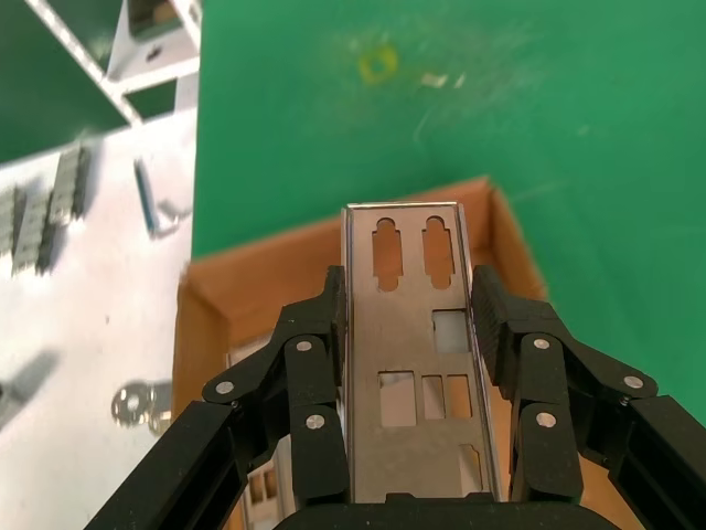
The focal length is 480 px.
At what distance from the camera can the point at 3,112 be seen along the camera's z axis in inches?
80.59

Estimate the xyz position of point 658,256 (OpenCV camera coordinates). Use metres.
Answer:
(0.169, -0.005, 0.256)

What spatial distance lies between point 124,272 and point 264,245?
304mm

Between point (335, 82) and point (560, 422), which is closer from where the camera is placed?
point (560, 422)

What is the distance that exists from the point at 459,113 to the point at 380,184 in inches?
3.26

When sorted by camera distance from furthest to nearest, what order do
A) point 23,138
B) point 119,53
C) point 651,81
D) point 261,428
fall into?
point 23,138, point 119,53, point 651,81, point 261,428

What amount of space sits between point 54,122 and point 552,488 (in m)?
2.271

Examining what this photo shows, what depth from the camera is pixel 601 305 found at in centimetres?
25.1

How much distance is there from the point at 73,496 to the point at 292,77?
39.2cm

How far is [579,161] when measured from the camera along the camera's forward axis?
301 millimetres

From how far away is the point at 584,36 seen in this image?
14.01 inches

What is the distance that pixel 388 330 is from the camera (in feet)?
0.519

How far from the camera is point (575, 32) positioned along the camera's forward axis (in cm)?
36.1

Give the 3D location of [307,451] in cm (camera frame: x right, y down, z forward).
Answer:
(-0.8, 3.4, 8.9)

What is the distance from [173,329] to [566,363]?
40.5 centimetres

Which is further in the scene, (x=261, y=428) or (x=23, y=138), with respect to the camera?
(x=23, y=138)

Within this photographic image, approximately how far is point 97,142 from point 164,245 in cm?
22.7

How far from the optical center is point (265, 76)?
42.8 cm

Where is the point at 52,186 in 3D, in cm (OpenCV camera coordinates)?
(-37.2, -9.8, 61.2)

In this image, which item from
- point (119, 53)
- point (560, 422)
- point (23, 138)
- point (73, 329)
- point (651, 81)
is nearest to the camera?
point (560, 422)

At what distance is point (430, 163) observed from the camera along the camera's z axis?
0.331 m

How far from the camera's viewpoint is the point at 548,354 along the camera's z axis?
112mm
